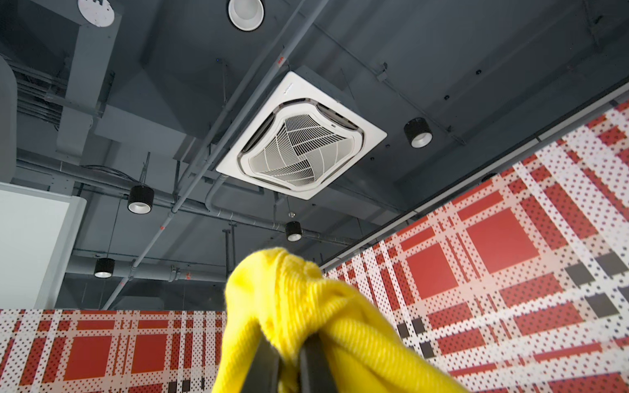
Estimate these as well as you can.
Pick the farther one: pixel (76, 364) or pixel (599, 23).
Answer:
pixel (599, 23)
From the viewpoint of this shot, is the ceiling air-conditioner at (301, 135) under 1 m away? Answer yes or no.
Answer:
no
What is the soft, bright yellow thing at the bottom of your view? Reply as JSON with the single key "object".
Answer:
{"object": "cloth"}
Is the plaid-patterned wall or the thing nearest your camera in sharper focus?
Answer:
The plaid-patterned wall
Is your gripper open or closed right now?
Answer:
Closed, or nearly so
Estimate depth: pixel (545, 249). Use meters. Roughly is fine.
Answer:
approximately 0.4 m
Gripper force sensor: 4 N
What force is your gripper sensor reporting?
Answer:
4 N
